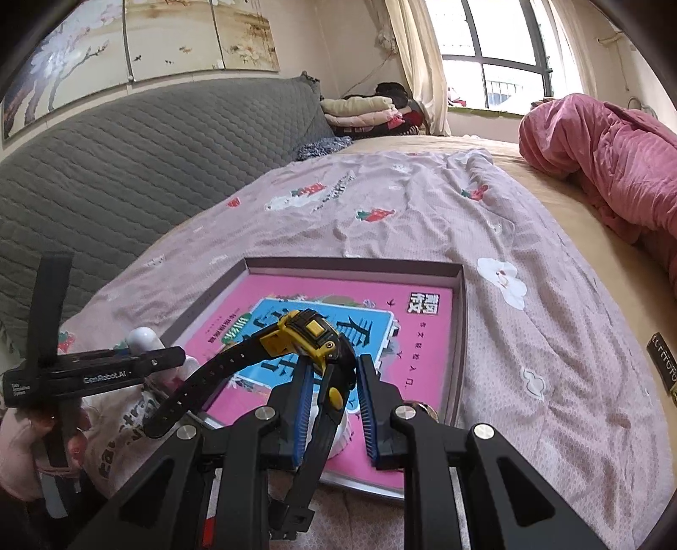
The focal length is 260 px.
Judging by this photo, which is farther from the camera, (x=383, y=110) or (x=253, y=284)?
(x=383, y=110)

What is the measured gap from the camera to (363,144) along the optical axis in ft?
4.357

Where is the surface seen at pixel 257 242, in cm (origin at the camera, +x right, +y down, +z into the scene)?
(-15.0, -10.5, 47.7)

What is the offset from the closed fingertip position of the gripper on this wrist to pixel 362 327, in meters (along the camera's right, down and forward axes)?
(0.025, -0.007, 0.122)

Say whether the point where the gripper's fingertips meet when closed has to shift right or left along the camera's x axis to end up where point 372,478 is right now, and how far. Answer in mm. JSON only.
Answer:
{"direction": "right", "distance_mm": 23}

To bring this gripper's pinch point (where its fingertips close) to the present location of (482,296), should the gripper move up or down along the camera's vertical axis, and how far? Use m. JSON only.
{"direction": "up", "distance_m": 0.037}

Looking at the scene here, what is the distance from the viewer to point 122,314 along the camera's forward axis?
36.2 centimetres

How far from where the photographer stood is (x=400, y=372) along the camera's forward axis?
0.202m

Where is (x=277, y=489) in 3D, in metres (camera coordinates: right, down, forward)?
(-0.042, 0.138, 0.146)

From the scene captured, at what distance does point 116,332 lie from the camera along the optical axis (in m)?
0.324

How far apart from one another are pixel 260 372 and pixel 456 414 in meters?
0.172

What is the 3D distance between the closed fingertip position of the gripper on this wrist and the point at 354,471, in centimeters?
8.2

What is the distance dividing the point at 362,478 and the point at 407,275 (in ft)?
0.695

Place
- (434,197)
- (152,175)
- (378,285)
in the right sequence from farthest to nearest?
(152,175) > (434,197) > (378,285)

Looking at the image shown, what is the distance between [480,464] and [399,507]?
0.112 metres

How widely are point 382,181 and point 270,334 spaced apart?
590mm

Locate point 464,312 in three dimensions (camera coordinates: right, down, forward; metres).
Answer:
(0.108, 0.014, 0.200)

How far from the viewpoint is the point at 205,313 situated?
1.029 feet

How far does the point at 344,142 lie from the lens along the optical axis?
1378 millimetres

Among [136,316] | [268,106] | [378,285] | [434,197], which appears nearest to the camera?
[378,285]

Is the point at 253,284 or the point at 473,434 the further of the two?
the point at 253,284

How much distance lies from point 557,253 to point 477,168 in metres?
0.374

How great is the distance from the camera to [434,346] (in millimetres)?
212

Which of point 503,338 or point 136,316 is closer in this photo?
point 503,338

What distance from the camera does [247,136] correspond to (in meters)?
0.965

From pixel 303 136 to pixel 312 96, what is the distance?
43.8cm

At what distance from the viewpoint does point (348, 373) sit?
11.5cm
